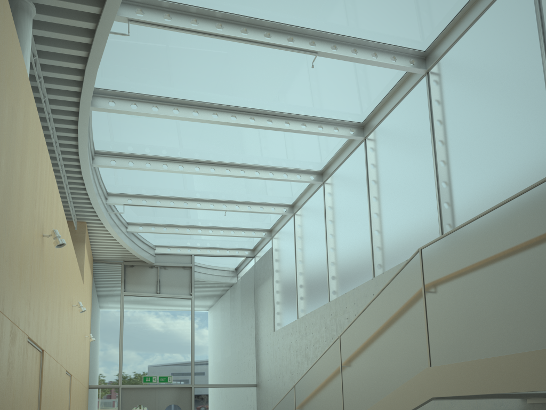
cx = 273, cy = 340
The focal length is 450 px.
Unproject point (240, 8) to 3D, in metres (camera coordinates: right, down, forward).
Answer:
(-0.37, -3.84, 5.24)

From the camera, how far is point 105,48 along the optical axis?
567 cm

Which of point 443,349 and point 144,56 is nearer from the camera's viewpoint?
point 443,349

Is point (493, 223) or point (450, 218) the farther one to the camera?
point (450, 218)

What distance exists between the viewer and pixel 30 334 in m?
4.08

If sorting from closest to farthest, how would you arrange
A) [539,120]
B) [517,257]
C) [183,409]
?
1. [517,257]
2. [539,120]
3. [183,409]

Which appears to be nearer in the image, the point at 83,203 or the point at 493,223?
the point at 493,223

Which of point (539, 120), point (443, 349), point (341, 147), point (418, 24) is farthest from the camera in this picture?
point (341, 147)

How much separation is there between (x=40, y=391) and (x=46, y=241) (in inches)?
62.8

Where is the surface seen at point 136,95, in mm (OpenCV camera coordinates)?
(-1987, -3568, 6606)

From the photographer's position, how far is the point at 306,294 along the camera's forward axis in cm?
1025

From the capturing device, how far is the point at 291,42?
5.84 meters

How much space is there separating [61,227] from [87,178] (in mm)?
2369

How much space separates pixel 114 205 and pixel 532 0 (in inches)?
332

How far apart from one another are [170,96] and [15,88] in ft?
12.6

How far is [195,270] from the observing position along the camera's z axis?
1362 centimetres

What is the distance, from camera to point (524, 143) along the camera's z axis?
4.75m

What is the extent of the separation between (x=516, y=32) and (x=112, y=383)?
36.7 feet

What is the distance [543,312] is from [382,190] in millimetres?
5171

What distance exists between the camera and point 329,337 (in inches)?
354

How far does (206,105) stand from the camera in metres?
6.95

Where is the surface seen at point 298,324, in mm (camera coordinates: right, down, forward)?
(602, -370, 10538)

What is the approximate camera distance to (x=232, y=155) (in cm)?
853
